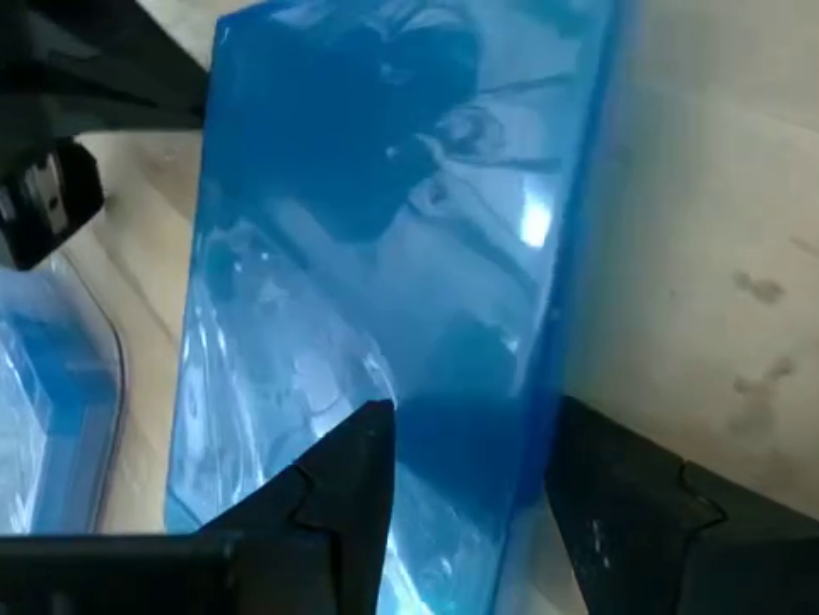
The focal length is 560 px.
<question>How much more forward travel do the fingers need to be level with the blue case at (x=401, y=137) in centimeters? Leave out the unit.</question>
<answer>2</answer>
<question>I need to point straight at the blue case at (x=401, y=137). How much left/right, how much up/down in centimeters?</question>
<answer>left by 1 / up by 5</answer>
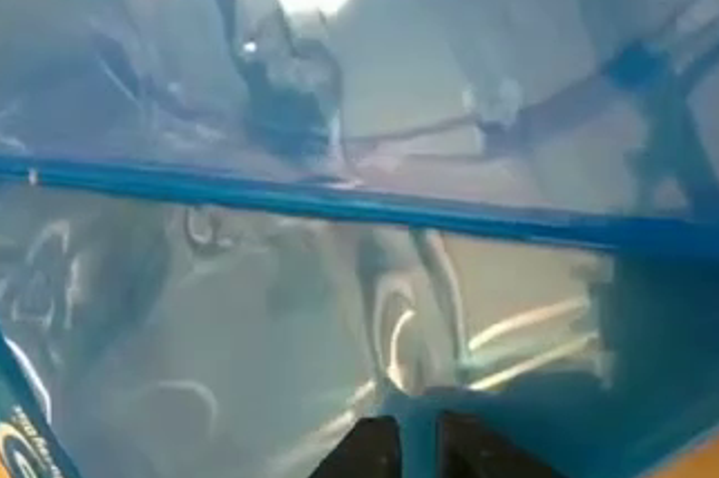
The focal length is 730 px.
<question>How much more forward travel do the fingers need to be level with the blue case at (x=612, y=72) in centimeters? Leave out the unit.</question>
<answer>2</answer>
<question>I need to point straight at the blue case at (x=612, y=72). How much left/right, how much up/down in centimeters?</question>
<answer>right by 3 / up by 5</answer>
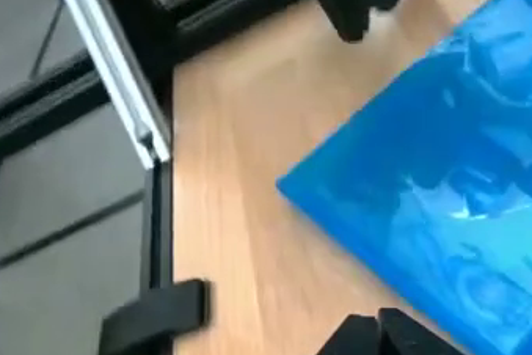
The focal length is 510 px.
<question>How much more forward travel do the fingers need to be level with the blue case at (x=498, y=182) in centimeters? Leave out the unit.</question>
<answer>9</answer>
<question>I need to point straight at the blue case. How much left/right, how much up/down in centimeters?</question>
<answer>right by 5 / up by 1</answer>
